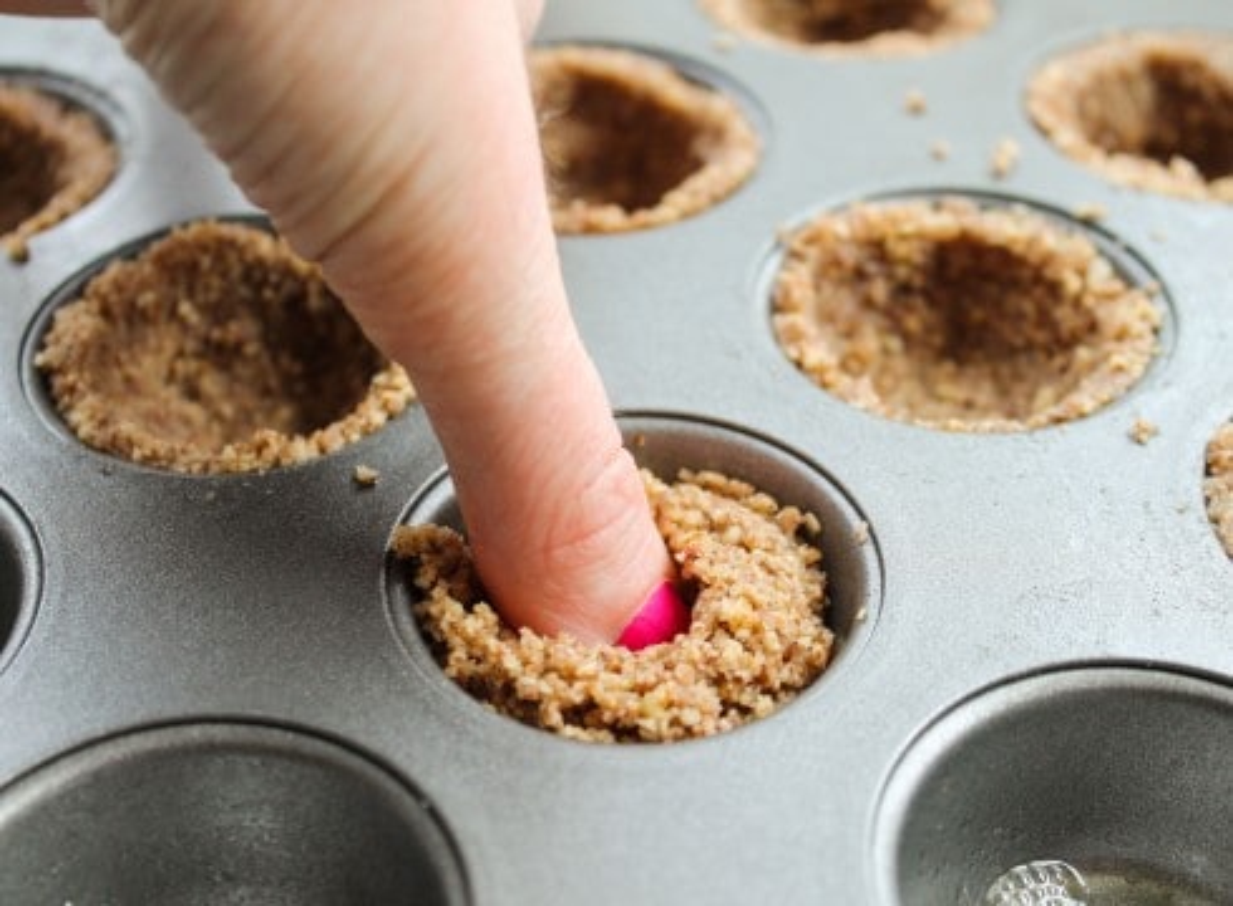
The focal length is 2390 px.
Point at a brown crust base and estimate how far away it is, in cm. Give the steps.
Pixel: (962, 315)
Opposite edges: (776, 290), (1153, 346)
Size in the image = sqrt((1153 - 776)**2 + (346 - 290)**2) = 381 px
Real size ~ 4.5 cm
Depth = focal length * real size / size in the image = 2390 * 4.5 / 381 = 28.2 cm
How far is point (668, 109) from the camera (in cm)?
31.2
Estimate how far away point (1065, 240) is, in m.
0.280
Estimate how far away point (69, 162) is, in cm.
30.2
